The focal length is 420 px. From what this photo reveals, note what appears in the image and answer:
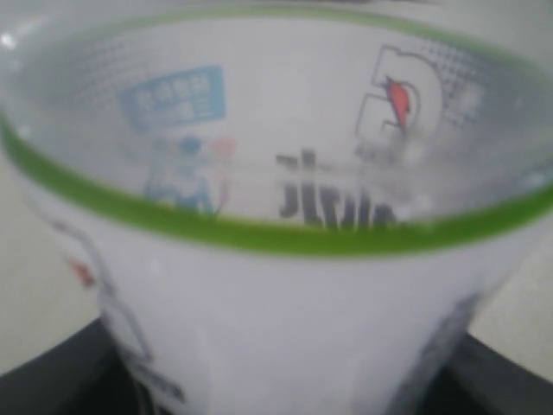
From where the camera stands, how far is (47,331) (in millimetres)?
220

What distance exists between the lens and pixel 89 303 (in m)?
0.23

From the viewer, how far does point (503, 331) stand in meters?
0.18

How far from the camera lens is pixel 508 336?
17.9 cm

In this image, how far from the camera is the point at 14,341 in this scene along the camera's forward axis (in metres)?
0.22

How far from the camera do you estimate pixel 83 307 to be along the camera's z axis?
0.749ft

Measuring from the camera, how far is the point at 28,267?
0.867 ft

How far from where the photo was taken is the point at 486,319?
0.616ft

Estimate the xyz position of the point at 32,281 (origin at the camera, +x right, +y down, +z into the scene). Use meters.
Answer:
(-0.143, 0.055, 0.253)

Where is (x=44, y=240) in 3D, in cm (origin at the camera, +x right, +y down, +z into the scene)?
(-15.2, 3.5, 28.4)
